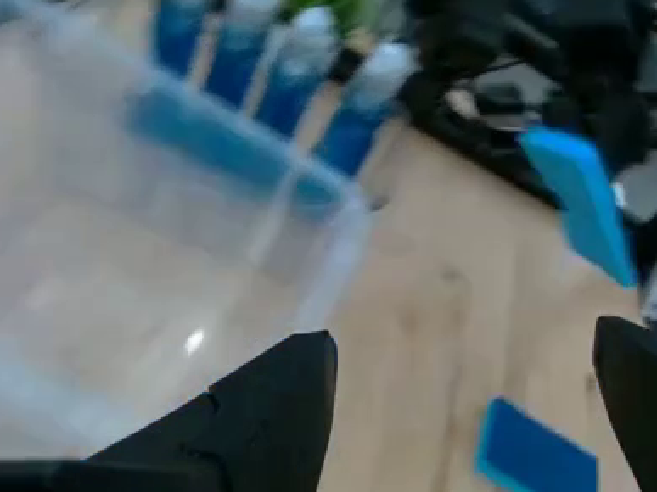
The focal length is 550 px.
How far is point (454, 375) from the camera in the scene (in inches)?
17.93

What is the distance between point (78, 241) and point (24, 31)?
142 mm

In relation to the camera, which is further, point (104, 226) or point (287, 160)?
point (104, 226)

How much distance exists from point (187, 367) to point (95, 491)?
351 millimetres

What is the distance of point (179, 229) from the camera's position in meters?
0.451

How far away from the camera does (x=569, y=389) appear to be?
492mm

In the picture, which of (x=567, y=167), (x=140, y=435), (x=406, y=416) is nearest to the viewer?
(x=140, y=435)

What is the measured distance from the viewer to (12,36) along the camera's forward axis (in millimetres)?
333

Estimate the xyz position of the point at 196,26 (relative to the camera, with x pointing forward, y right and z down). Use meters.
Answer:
(0.430, -0.097, -0.165)

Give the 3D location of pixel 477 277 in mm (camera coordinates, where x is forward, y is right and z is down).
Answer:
(550, 154, 32)

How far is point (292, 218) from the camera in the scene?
0.506m

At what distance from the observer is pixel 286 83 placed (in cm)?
42.3

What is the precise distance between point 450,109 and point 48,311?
0.519m

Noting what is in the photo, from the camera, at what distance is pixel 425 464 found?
0.393 m

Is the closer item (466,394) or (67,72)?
(67,72)

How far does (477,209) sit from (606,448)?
29.0 cm

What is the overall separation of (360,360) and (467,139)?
372 millimetres

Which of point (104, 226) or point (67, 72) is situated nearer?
point (67, 72)

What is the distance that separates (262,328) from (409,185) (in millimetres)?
265

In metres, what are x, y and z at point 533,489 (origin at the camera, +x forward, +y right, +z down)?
(0.394, 0.154, 0.183)

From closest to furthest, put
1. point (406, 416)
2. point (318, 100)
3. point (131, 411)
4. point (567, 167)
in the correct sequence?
point (567, 167), point (131, 411), point (406, 416), point (318, 100)

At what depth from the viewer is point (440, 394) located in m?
0.437

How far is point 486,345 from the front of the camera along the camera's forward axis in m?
0.491
